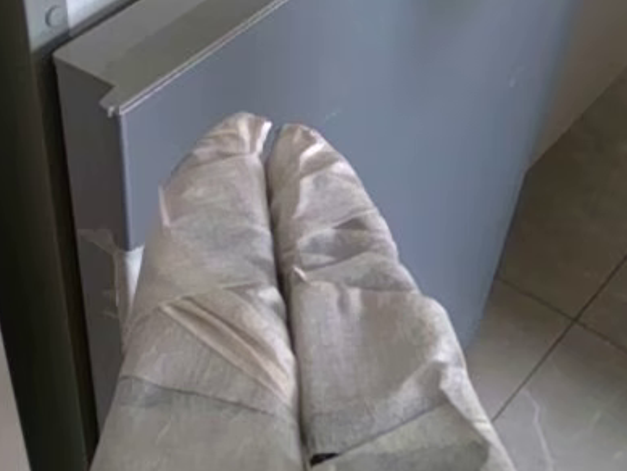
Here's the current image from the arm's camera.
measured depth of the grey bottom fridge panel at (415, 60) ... 76.7 cm
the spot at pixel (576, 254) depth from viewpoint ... 157.4 cm
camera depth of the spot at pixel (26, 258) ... 63.1 cm
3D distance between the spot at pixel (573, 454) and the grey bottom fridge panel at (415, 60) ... 74.0 cm
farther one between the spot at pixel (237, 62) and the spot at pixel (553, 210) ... the spot at pixel (553, 210)
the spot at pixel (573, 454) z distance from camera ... 134.8 cm
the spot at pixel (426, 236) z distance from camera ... 99.8 cm
